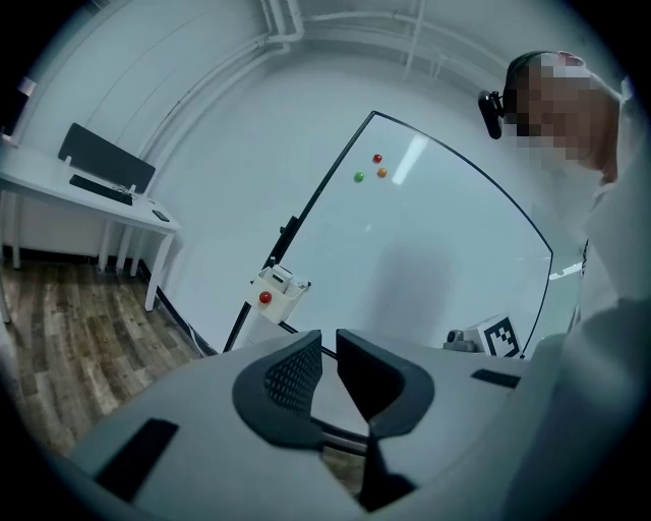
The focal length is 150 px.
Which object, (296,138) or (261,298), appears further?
(296,138)

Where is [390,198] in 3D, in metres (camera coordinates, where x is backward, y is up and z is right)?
(-0.464, 0.193, 0.208)

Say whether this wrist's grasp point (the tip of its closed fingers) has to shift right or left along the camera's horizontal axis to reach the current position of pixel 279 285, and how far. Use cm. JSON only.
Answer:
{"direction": "left", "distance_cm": 12.9}

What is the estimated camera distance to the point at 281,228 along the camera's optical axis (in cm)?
49.2

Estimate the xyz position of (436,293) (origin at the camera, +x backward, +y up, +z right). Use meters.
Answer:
(-0.423, -0.115, 0.353)

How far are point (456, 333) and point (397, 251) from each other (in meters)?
0.302

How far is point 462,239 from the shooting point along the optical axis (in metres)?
0.424

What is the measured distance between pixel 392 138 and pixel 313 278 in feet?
1.972

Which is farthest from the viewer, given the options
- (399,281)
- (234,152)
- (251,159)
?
(234,152)

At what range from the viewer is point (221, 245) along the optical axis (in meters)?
0.725

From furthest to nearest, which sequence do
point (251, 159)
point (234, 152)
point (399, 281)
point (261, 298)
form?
1. point (234, 152)
2. point (251, 159)
3. point (399, 281)
4. point (261, 298)

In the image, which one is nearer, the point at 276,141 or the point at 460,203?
the point at 460,203

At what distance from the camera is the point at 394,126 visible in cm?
48.3

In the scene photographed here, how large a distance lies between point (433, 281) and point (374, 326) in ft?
0.774

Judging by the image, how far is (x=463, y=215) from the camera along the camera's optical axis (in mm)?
428

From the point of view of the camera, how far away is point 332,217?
1.576 ft

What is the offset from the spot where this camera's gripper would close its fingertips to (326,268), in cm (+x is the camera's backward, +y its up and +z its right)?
(-36.0, 2.1, -1.0)

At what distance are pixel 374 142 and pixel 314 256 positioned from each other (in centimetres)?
48.3

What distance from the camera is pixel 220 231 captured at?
75.5cm

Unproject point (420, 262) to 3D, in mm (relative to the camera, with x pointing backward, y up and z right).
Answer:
(-438, -14, 295)

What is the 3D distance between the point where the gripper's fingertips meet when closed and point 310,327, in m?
0.395

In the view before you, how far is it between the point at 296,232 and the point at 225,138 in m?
1.135

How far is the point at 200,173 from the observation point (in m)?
0.879

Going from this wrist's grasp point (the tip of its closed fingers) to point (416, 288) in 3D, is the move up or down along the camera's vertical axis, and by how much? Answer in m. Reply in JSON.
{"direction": "down", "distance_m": 0.043}

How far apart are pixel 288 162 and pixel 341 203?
0.268 meters

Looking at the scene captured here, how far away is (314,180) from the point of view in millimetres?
498

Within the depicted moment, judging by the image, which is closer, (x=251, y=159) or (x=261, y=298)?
(x=261, y=298)
